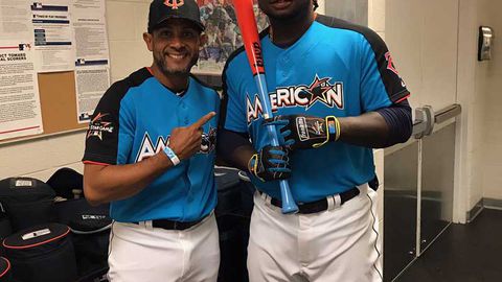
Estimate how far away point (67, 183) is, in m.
2.215
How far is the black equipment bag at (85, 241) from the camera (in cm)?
194.2
